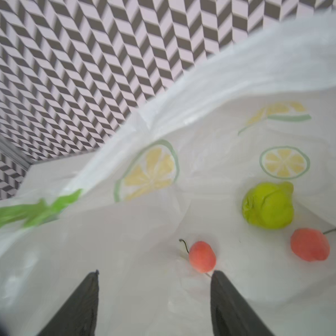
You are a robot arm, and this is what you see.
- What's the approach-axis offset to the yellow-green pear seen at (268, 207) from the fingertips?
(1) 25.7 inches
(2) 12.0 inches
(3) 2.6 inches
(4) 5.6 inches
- 4
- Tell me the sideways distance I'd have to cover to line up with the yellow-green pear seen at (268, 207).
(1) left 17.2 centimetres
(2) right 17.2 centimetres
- 2
